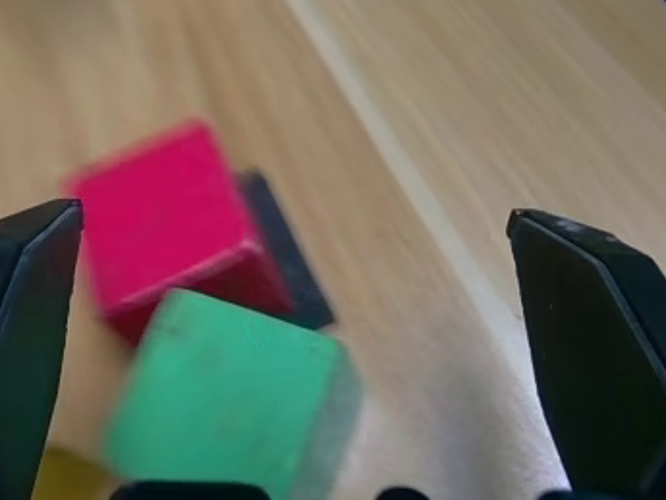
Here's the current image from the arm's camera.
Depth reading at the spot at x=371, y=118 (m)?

approx. 0.217 meters

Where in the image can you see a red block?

x=168, y=224

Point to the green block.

x=228, y=398

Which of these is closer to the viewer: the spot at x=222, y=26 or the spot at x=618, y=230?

the spot at x=618, y=230

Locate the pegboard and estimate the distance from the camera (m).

no pegboard in this image

